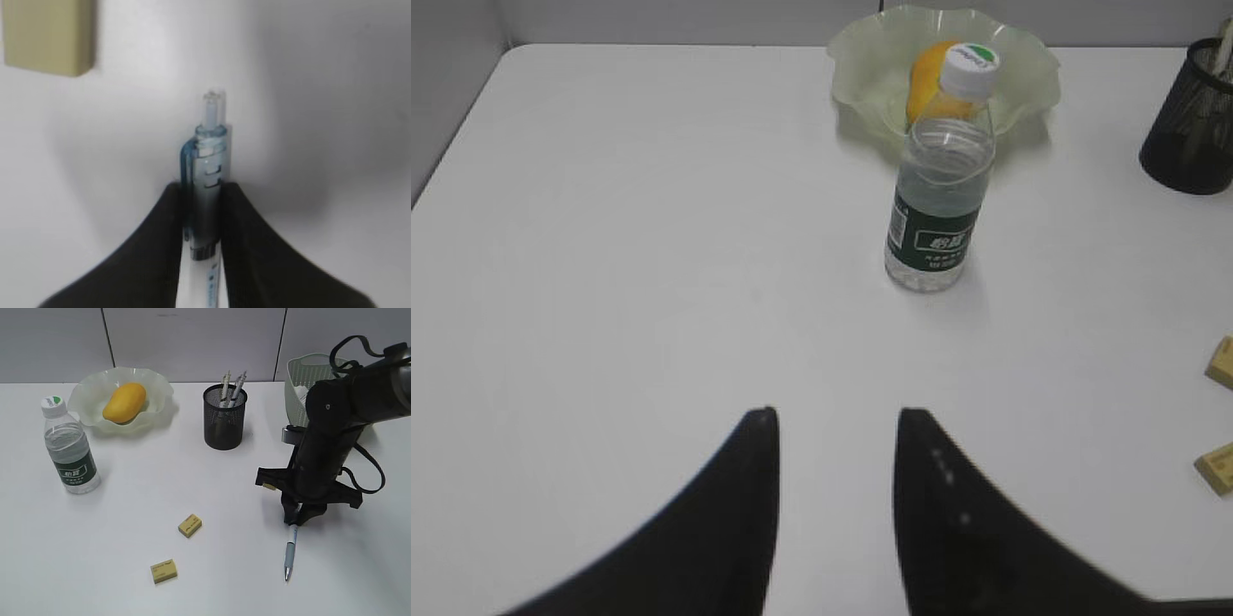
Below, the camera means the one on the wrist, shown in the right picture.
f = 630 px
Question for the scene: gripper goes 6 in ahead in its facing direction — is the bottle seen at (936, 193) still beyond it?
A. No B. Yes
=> B
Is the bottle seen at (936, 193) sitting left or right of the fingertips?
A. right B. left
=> A
